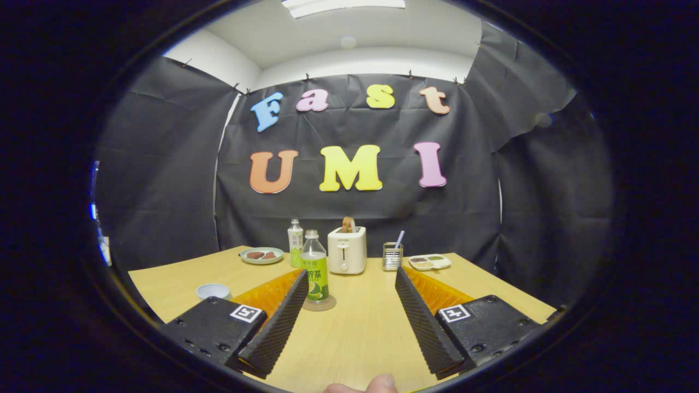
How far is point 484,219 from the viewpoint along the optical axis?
2.547ft

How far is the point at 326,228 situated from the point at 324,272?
523 mm

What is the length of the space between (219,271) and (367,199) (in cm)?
79.5

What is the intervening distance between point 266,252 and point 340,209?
1.487 ft

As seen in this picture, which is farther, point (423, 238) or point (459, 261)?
point (423, 238)

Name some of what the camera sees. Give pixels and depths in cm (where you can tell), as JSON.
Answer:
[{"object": "coaster", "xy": [323, 305], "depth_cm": 35.1}, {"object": "divided tray", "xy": [430, 262], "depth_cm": 59.6}, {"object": "light wooden table", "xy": [360, 327], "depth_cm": 26.7}, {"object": "small pale cup", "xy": [212, 291]}, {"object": "white toaster", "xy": [347, 250], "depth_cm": 57.9}, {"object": "metal holder", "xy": [392, 256], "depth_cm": 61.1}]

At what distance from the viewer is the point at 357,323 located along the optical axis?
282 millimetres

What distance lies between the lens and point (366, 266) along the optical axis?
0.65 metres

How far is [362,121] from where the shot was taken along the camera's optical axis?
958 mm

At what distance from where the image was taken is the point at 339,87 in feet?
3.30

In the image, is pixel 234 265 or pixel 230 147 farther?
pixel 230 147

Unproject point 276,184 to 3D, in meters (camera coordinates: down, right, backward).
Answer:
(-0.101, -0.446, -0.937)

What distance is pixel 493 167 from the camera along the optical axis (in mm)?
776

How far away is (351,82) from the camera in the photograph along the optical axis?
39.41 inches

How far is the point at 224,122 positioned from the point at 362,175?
4.023 ft

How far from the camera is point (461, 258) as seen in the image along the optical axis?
609mm

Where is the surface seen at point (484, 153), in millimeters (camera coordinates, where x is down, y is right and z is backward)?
(-317, 770, -797)

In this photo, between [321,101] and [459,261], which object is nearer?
[459,261]
